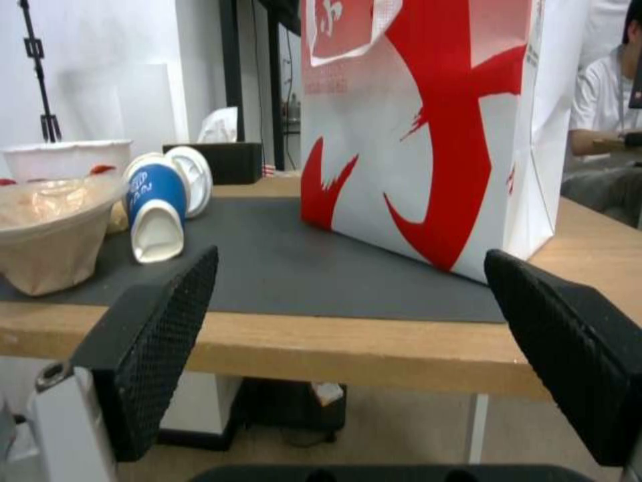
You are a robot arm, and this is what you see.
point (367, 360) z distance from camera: 208 millimetres.
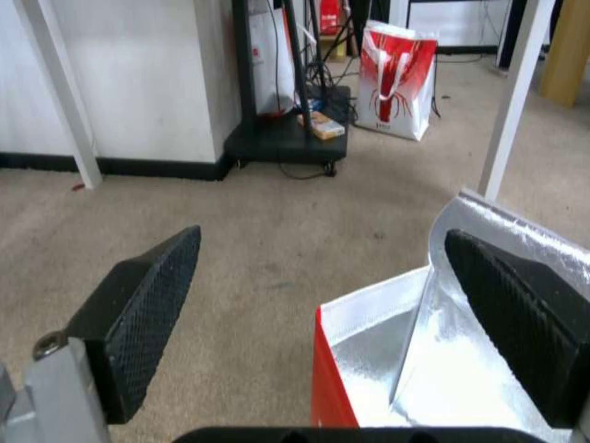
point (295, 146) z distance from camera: 992 millimetres.
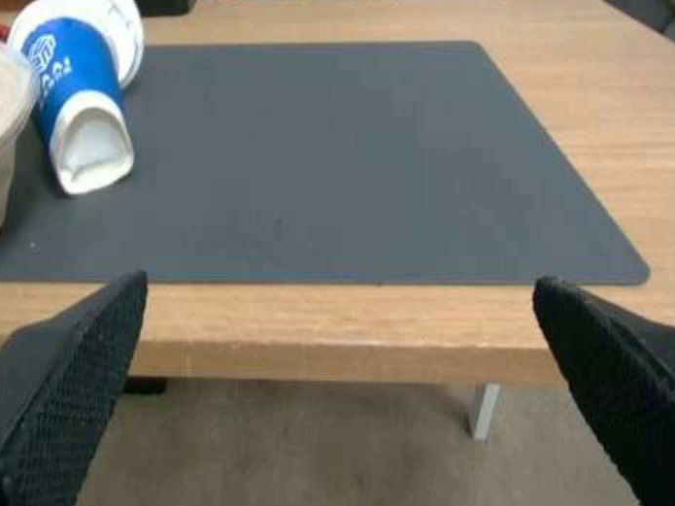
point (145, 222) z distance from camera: 302 millimetres.
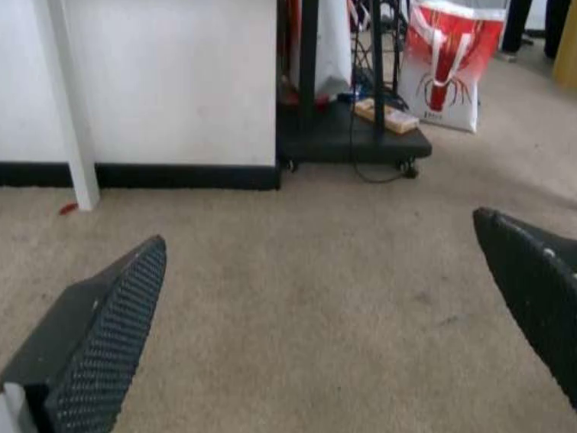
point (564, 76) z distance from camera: 1810 millimetres.
